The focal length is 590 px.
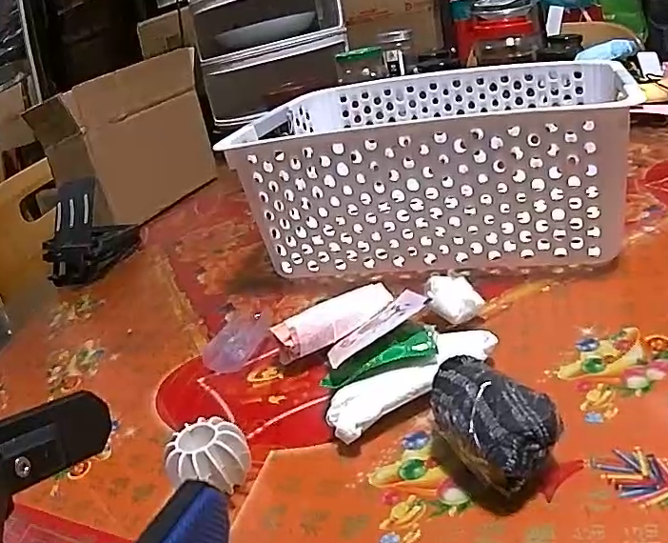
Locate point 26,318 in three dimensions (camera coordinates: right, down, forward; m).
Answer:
(-0.332, 0.042, 0.560)

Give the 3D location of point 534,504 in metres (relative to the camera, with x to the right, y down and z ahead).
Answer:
(0.082, 0.099, 0.223)

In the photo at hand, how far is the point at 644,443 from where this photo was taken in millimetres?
231

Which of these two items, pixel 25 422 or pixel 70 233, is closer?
pixel 25 422

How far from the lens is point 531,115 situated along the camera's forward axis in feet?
1.057

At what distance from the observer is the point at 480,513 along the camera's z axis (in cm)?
22.8

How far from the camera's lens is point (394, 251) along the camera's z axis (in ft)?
1.332

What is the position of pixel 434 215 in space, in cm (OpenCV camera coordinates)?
(6.5, -3.7, 38.0)

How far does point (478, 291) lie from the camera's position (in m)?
0.388

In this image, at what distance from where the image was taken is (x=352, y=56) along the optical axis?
0.692m

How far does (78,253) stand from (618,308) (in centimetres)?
51.2

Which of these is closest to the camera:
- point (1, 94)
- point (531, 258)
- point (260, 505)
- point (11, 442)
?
point (11, 442)

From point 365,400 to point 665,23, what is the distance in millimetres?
1213

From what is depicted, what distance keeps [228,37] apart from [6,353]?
557 millimetres

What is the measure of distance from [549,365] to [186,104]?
63.3 centimetres

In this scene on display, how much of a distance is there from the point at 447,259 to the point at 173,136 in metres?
0.496

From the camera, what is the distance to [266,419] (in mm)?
325

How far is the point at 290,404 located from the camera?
1.090ft

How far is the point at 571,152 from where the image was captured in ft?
1.071

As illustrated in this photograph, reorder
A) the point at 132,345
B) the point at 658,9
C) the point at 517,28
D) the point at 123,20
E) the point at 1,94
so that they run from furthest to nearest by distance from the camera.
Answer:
the point at 1,94 > the point at 123,20 > the point at 658,9 > the point at 517,28 > the point at 132,345

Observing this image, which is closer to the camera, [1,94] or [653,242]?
[653,242]

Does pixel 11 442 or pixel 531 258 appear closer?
pixel 11 442

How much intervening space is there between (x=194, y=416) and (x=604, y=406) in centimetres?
23.5
